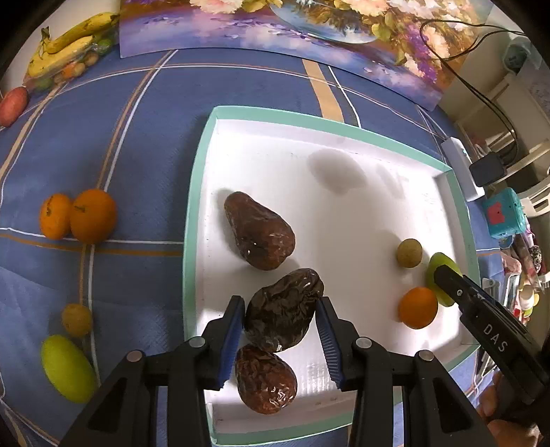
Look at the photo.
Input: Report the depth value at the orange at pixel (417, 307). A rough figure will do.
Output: 0.13m
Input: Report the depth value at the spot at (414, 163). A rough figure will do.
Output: 0.21m
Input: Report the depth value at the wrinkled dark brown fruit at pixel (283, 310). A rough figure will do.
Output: 0.11m
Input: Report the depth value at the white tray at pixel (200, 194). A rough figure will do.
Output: 0.13m
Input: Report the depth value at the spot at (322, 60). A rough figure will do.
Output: 0.26m
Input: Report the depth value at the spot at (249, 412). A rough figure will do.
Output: 0.10m
